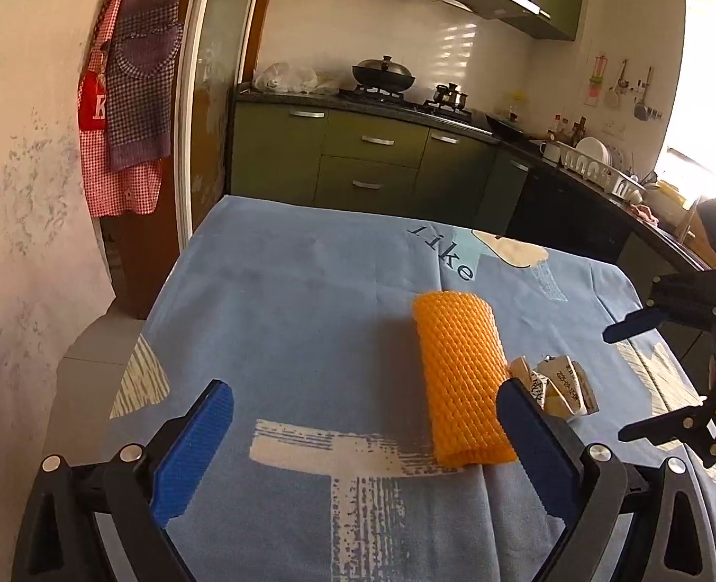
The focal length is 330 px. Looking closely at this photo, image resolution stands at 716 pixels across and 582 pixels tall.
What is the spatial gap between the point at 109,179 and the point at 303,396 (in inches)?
35.11

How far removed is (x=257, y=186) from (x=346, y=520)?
144.4 centimetres

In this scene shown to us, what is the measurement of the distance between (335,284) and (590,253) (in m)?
1.085

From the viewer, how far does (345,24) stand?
4.448 feet

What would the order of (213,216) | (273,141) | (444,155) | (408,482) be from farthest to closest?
1. (444,155)
2. (273,141)
3. (213,216)
4. (408,482)

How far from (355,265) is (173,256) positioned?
0.833 metres

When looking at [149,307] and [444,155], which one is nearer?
[149,307]

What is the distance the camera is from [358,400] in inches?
7.49

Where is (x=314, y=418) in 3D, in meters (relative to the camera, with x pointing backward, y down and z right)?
(-0.175, 0.073, -0.025)

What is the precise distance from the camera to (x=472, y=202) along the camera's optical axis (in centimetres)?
159.5

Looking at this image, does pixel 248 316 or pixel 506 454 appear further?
pixel 248 316

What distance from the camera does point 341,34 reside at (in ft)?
4.554

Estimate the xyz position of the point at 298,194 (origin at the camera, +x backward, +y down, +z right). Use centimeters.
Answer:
(-143.1, -44.1, -27.1)

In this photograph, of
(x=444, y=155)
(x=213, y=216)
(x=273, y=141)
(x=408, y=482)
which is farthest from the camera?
(x=444, y=155)

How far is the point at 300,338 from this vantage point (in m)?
0.221

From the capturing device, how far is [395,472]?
0.511 feet

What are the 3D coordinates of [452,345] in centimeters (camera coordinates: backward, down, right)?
(-20.3, 3.5, 6.1)

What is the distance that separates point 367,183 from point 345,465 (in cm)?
142.9

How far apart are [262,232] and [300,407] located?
0.183 metres

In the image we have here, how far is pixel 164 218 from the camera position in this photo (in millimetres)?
819

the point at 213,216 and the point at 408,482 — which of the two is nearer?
the point at 408,482

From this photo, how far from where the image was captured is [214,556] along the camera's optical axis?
9.9 cm

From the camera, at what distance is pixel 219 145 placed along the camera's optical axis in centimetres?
111.3
